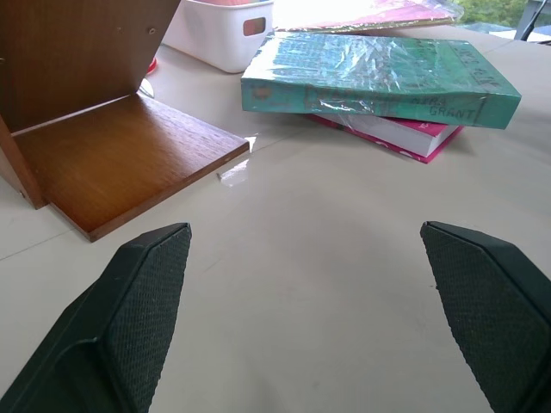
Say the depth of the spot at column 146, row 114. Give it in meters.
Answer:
0.324 m
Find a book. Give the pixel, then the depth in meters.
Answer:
column 379, row 77, 0.305 m
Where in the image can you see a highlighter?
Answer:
highlighter not visible
